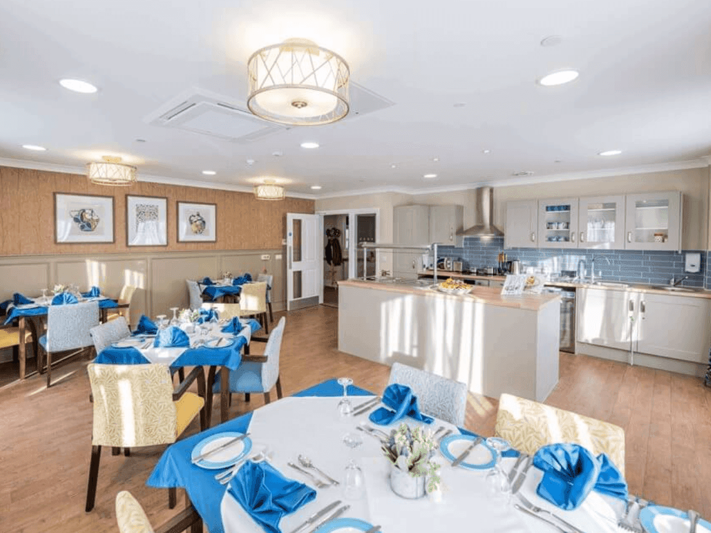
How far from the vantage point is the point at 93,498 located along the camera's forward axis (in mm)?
2178

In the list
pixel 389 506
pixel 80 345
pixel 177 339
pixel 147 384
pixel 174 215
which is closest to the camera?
pixel 389 506

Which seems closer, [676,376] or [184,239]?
[676,376]

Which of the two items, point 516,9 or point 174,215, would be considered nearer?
point 516,9

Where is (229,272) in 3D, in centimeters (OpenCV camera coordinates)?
(-237, 11, 720)

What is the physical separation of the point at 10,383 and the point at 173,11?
4.46 meters

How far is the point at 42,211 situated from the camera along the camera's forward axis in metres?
5.00

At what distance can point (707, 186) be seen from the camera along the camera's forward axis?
4853 mm

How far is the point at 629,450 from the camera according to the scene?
2952mm

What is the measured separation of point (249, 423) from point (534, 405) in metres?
1.27

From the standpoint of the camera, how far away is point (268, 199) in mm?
6049

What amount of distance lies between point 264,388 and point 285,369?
5.09ft

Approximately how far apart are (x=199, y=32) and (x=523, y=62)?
170 cm

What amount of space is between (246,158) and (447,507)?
4.28m

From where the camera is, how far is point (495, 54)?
206cm

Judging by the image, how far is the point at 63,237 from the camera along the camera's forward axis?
5.19 m

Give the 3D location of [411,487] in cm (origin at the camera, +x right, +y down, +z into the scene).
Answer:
(18, 71, 125)

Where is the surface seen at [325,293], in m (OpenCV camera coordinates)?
(-0.77, 0.67, 9.70)

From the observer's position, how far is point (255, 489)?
1.20 m

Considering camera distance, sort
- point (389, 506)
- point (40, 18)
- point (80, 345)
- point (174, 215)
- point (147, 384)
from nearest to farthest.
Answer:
point (389, 506) → point (40, 18) → point (147, 384) → point (80, 345) → point (174, 215)

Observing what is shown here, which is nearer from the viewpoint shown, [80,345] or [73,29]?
[73,29]

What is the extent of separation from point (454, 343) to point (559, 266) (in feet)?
9.70

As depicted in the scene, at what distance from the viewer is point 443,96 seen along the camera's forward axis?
105 inches
